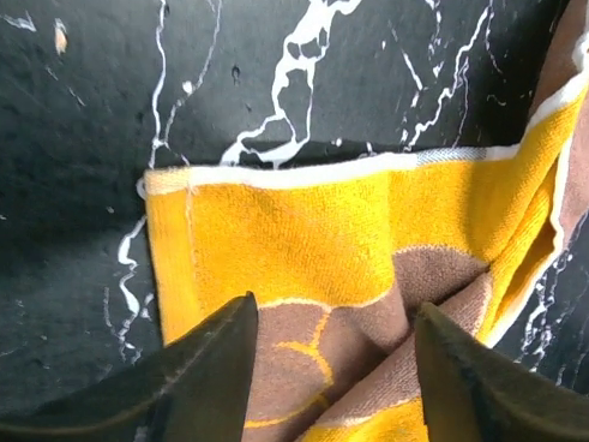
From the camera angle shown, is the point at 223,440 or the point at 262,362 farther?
the point at 262,362

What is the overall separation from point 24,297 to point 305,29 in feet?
0.412

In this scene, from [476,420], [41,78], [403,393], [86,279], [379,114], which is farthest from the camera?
[403,393]

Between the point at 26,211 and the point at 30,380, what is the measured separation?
0.061m

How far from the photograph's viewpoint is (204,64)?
167mm

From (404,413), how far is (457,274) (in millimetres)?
69

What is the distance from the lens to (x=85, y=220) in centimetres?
16.9

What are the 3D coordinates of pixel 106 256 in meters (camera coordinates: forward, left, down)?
(0.177, 0.062, 0.012)

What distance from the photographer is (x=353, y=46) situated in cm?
18.7

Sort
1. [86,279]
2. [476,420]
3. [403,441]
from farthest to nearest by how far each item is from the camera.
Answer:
[403,441] → [86,279] → [476,420]

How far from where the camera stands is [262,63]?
175 millimetres

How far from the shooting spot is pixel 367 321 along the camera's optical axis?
0.747 feet

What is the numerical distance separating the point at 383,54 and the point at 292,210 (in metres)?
0.068

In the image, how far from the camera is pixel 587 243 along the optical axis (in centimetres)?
31.5

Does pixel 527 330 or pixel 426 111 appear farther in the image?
pixel 527 330

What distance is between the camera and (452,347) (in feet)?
0.327

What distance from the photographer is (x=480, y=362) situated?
90 millimetres

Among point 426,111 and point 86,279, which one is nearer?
point 86,279

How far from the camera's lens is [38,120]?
6.01 inches

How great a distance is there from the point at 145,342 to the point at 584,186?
0.745 feet

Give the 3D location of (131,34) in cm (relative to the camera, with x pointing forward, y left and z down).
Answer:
(15.4, 4.6, -5.3)

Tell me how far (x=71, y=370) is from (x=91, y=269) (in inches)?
1.57

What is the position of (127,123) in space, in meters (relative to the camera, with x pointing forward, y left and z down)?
(0.164, 0.050, -0.030)
